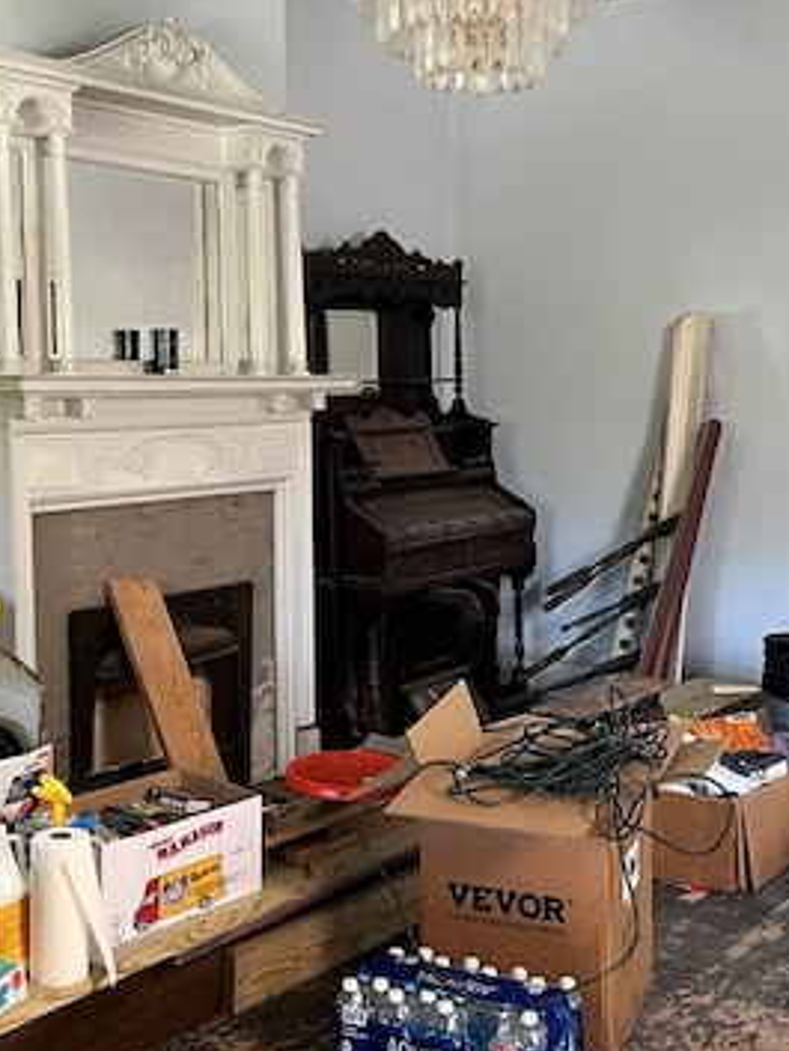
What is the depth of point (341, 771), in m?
3.62
